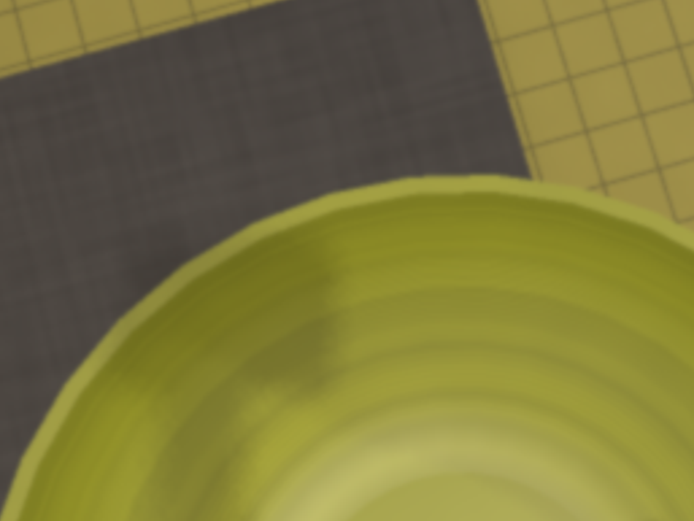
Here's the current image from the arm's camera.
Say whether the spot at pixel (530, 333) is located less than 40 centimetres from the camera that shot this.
Yes.
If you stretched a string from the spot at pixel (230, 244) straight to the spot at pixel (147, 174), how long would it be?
5.9 centimetres.
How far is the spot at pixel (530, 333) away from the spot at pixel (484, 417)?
2.1 centimetres.
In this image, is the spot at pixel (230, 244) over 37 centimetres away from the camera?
No.
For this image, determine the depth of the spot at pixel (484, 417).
25.7 centimetres.
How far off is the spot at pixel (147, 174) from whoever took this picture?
28.0 centimetres.
